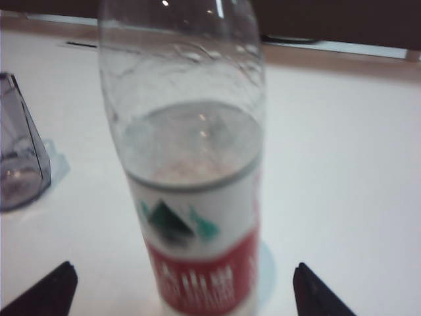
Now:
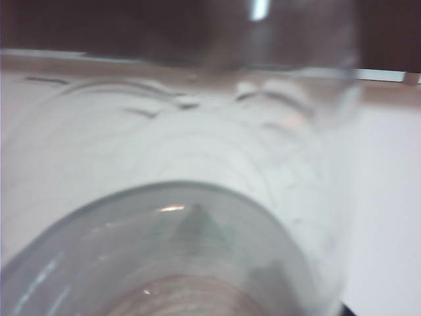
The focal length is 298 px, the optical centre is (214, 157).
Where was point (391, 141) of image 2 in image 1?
[379, 109]
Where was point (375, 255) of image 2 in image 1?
[342, 186]
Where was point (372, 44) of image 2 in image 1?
[379, 23]
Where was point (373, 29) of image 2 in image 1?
[381, 10]
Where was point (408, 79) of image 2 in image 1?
[409, 57]
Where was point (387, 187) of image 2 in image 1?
[364, 143]
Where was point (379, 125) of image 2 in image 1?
[374, 95]
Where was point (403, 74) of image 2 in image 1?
[405, 51]
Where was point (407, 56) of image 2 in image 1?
[410, 36]
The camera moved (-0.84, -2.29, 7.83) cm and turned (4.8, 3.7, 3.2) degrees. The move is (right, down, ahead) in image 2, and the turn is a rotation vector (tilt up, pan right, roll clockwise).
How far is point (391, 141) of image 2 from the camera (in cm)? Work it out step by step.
Match in image 1: (379, 109)
Lens distortion: small
Corrected for the turn = (379, 109) rotated by (-4.8, -3.7, -3.2) degrees = (351, 127)
Parallax in x = 351 - 391 = -40 px
Pixels from centre = 351 - 214 = 137 px
Depth = (focal length · move right - pixels from centre · move ahead) / parallax = (298 · (-0.84) - 137 · 7.83) / (-40) = (-250.32 - 1072.71) / (-40) = -1323.03 / (-40) = 33.1 cm
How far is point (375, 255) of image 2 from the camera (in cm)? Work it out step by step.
Match in image 1: (342, 186)
Lens distortion: small
Corrected for the turn = (342, 186) rotated by (-4.8, -3.7, -3.2) degrees = (323, 204)
Parallax in x = 323 - 375 = -52 px
Pixels from centre = 323 - 214 = 109 px
Depth = (focal length · move right - pixels from centre · move ahead) / parallax = (298 · (-0.84) - 109 · 7.83) / (-52) = (-250.32 - 853.47) / (-52) = -1103.79 / (-52) = 21.2 cm
